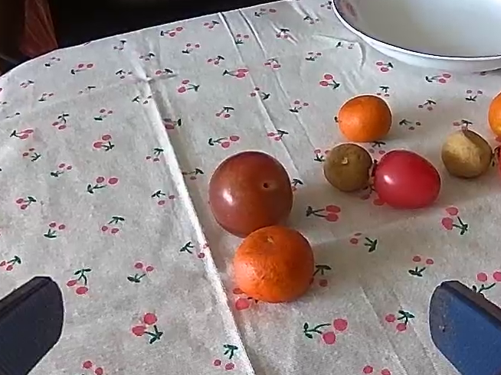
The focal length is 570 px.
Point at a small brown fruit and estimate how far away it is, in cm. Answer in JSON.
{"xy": [348, 164], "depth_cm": 29.2}
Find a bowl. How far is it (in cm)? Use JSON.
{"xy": [450, 12], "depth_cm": 43.8}
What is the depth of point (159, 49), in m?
0.45
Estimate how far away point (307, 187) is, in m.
0.31
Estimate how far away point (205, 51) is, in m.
0.44
